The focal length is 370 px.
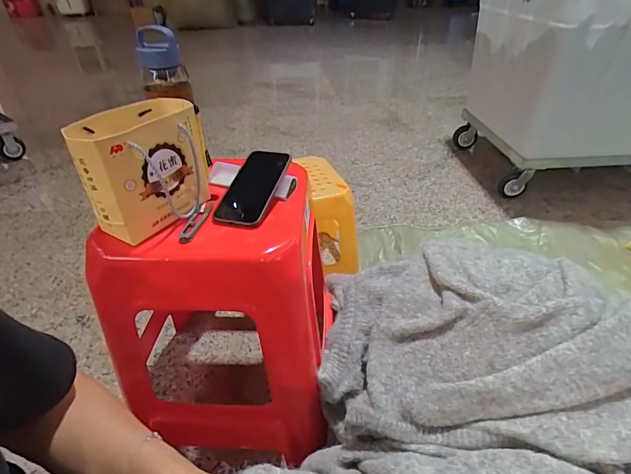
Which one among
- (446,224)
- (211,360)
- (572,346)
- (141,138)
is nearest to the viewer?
(141,138)

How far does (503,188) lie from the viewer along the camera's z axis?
1394 millimetres

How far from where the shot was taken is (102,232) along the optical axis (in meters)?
0.52

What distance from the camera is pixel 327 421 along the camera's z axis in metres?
0.66

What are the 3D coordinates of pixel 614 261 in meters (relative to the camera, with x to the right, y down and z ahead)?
(0.907, 0.073, 1.131)

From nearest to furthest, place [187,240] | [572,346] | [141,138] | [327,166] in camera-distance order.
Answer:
[141,138] → [187,240] → [572,346] → [327,166]

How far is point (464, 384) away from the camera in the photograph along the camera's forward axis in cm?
56.1

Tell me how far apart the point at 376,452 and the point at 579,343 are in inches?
13.72

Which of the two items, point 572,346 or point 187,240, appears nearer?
point 187,240

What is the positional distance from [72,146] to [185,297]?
226 millimetres

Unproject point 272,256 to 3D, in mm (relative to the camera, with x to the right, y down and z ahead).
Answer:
(-57, 26, 499)

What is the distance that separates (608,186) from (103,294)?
5.595 feet

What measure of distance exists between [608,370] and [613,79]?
101.2cm

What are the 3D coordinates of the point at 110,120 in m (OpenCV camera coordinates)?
(-0.265, -0.150, 0.483)

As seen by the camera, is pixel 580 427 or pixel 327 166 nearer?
pixel 580 427

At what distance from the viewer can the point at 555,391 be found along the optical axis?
543 millimetres

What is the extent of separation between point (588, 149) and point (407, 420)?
4.431 ft

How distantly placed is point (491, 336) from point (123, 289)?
0.55 meters

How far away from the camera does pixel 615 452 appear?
51.5 cm

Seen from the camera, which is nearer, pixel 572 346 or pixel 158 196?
pixel 158 196

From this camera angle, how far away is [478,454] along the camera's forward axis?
0.53 meters

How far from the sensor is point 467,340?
1.956 feet

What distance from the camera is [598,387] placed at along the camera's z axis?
545mm
